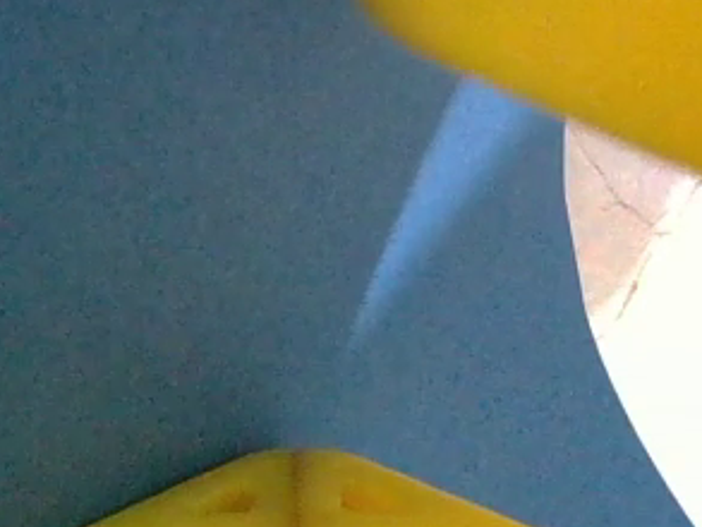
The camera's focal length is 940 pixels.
farther from viewpoint the surface at (365,329) vs the surface at (592,489) ... the surface at (592,489)
the surface at (219,68) depth value ... 8 cm
z offset the surface at (394,305) from the surface at (449,506) ... 2 cm
3D distance between the surface at (365,329) and the surface at (219,68) ... 3 cm
depth to the surface at (537,473) ... 13 cm
direct distance the surface at (449,506)–the surface at (592,489) ... 7 cm
distance the surface at (394,305) to the surface at (537,473) ... 4 cm
